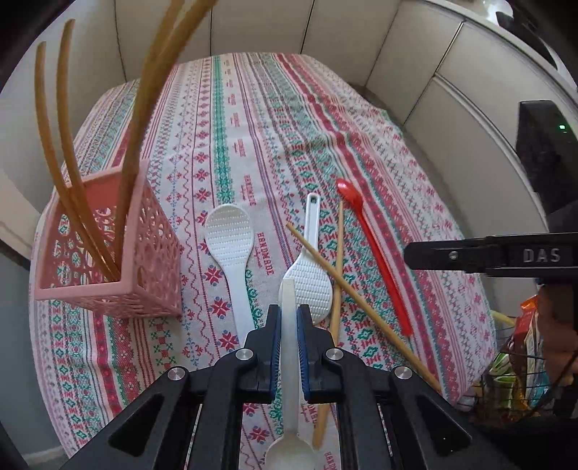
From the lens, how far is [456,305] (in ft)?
0.705

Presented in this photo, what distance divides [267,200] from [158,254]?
125mm

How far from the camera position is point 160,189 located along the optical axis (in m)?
0.205

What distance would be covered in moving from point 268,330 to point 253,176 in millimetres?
180

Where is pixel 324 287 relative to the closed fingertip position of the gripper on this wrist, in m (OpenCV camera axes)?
(0.029, -0.006, 0.055)

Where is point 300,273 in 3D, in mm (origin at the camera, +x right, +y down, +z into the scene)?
(9, 17, 188)

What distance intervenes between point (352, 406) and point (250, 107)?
0.371 metres

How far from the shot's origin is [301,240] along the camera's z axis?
19.7 cm

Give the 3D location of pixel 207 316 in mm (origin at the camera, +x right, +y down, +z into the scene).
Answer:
(-67, 52, 169)

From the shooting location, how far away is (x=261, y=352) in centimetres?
8.4

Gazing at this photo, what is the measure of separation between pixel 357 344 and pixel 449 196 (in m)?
0.813

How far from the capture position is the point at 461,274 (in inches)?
9.17

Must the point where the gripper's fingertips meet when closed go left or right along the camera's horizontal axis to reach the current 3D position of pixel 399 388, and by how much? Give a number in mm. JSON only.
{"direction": "right", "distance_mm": 36}

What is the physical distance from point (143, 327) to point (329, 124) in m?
0.355

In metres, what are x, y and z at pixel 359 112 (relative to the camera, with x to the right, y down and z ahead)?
(0.126, -0.257, 0.332)

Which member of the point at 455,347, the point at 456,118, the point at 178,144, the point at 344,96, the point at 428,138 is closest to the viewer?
the point at 455,347

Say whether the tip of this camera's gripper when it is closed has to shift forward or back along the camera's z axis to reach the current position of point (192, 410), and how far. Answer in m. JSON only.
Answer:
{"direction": "back", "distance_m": 0.071}

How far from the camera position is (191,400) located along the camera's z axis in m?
0.061

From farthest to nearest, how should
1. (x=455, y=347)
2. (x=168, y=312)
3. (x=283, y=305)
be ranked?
(x=455, y=347)
(x=168, y=312)
(x=283, y=305)

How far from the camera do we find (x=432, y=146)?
69.1cm

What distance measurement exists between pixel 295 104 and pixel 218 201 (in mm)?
231

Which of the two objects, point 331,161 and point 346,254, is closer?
point 346,254

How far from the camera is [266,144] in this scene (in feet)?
0.828

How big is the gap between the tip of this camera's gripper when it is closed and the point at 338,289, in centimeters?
7.6

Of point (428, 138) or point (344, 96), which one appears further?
point (428, 138)

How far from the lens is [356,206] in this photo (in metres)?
0.231
